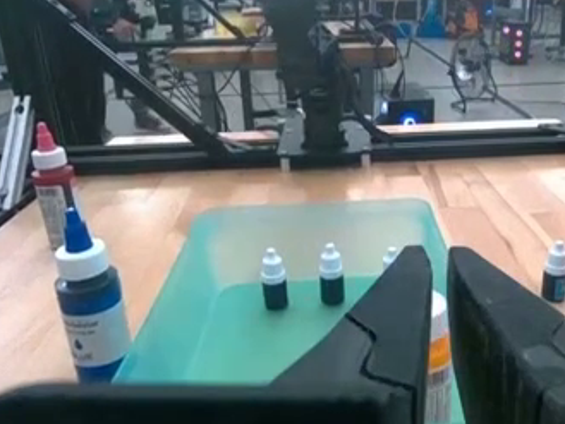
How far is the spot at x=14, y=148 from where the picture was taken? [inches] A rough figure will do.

29 inches.

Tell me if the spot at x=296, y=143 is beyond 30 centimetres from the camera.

Yes.

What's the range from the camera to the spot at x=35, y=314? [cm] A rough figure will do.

48 centimetres.

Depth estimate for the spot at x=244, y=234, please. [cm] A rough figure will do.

47 centimetres.

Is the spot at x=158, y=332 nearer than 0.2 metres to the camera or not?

No.

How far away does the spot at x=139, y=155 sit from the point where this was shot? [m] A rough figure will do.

0.80 metres.

